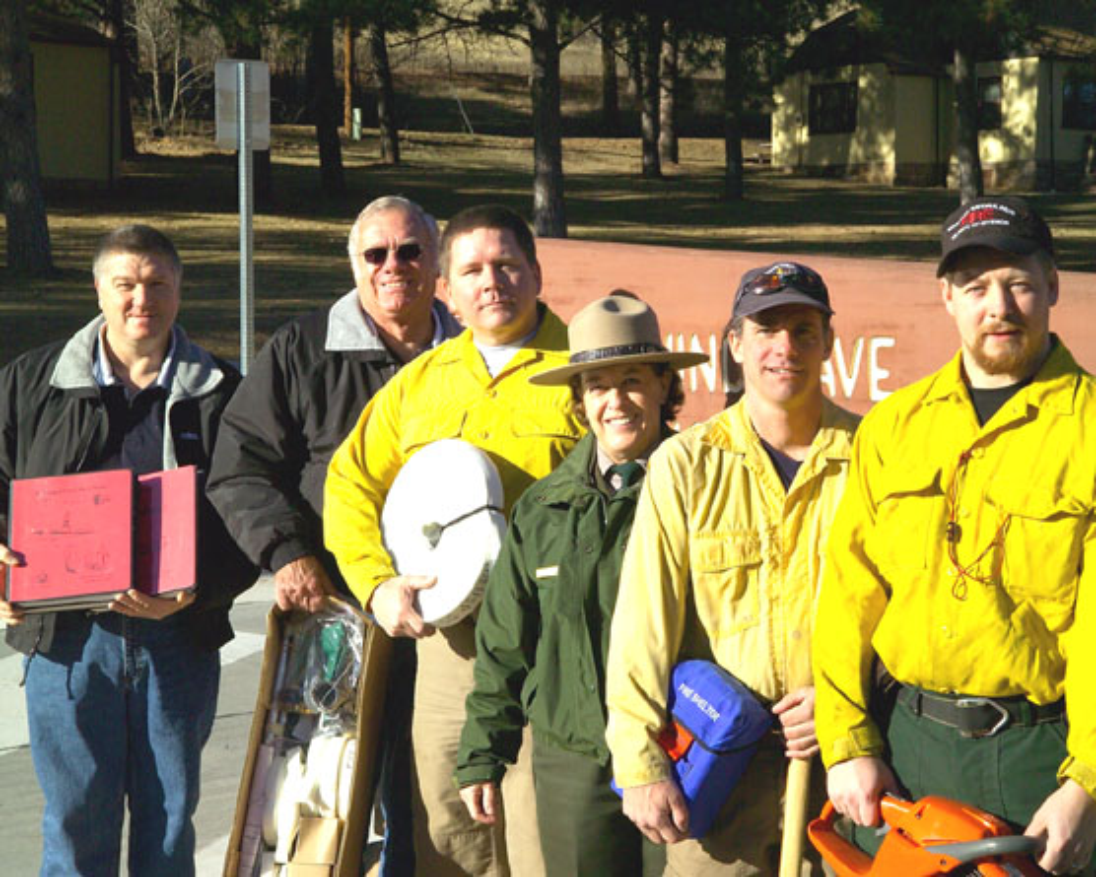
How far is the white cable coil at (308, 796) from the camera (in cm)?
428.5
